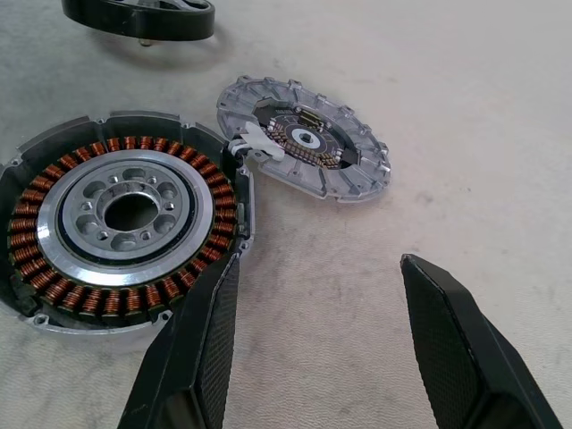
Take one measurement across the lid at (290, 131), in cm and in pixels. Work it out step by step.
True size ~ 8.8 cm
Endpoints: (220, 96), (388, 181)
Apparent size = sqrt((388 - 220)**2 + (181 - 96)**2) = 188 px
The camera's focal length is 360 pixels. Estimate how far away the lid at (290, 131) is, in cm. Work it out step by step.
Distance = focal length * true size / apparent size = 360 * 8.8 / 188 = 16.9 cm
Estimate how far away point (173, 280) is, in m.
0.114
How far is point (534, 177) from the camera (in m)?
0.214
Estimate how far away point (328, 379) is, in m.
0.122
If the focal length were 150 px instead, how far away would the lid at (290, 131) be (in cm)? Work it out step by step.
Distance = focal length * true size / apparent size = 150 * 8.8 / 188 = 7.0 cm
